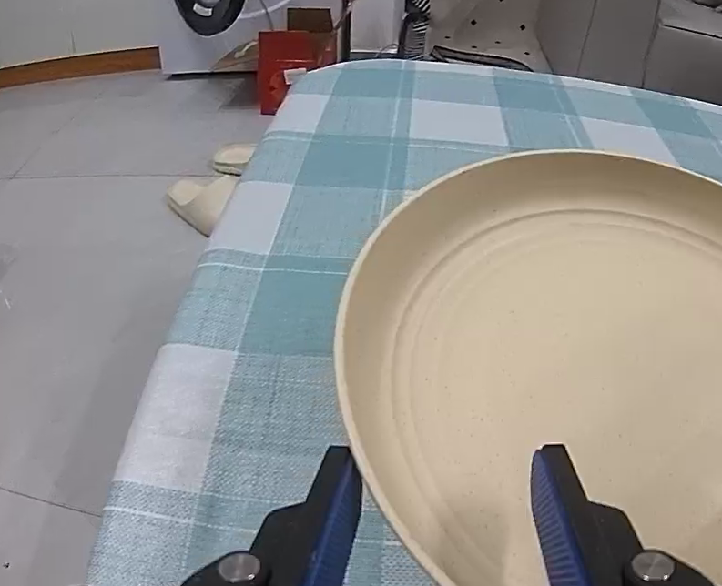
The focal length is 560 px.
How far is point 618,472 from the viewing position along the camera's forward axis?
136 mm

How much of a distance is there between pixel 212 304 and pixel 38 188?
1.266 meters

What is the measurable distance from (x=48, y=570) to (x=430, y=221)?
0.718 meters

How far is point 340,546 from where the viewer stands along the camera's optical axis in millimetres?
95

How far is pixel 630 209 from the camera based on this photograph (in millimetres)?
200

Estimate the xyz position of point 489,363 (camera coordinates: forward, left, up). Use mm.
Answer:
(159, -37, -21)

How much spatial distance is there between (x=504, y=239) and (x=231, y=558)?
144 mm

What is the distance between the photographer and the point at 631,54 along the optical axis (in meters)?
1.257

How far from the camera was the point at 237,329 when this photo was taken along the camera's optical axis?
272mm

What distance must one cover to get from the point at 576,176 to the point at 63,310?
98.2cm

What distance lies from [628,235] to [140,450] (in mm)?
217

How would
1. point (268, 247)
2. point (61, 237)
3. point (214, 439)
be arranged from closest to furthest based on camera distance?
1. point (214, 439)
2. point (268, 247)
3. point (61, 237)

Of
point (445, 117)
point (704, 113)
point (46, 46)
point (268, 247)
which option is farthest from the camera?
point (46, 46)

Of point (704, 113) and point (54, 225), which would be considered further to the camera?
point (54, 225)

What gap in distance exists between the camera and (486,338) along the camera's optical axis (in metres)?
0.164

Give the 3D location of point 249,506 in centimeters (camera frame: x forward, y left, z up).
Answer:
(20.4, 4.5, -8.2)

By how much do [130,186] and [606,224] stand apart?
1241 millimetres

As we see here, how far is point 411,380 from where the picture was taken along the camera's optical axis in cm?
15.1

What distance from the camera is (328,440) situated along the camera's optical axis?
22.6 cm

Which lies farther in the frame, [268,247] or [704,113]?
[704,113]

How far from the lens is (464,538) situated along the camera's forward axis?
0.122 metres

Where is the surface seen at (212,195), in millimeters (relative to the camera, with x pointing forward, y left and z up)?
(1107, 307, 199)

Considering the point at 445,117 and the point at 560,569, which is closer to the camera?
the point at 560,569
